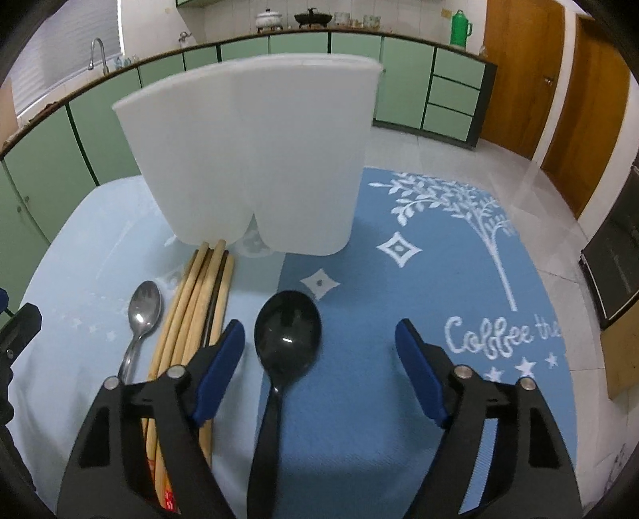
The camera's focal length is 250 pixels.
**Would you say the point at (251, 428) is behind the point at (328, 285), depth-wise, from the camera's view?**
no

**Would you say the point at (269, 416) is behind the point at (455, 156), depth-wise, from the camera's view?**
no

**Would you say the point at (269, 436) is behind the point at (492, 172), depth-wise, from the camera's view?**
no

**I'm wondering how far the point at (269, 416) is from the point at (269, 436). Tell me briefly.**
Best guess: 0.4 in.

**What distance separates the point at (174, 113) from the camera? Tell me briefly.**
3.3 in, roughly.

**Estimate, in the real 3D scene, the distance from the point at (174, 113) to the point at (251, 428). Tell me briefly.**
6.1 in

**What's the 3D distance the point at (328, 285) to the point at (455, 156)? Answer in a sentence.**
They're about 67.9 in apart.

